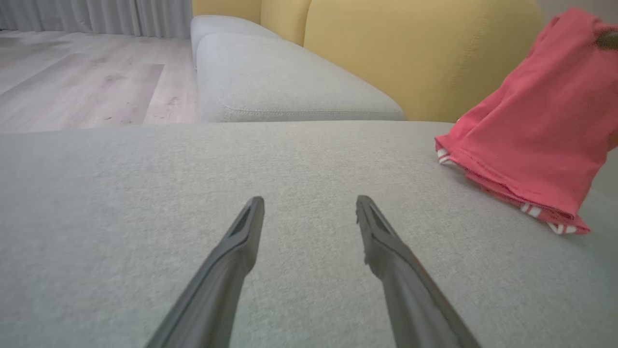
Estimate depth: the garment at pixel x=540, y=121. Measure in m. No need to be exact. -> The camera is 0.25 m from the garment at pixel x=540, y=121.
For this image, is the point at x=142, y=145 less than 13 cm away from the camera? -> no
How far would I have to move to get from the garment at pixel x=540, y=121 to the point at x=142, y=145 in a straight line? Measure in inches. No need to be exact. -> Just about 17 in.
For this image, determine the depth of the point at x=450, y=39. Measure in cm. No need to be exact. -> Roughly 60 cm.
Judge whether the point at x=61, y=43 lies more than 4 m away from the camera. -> no
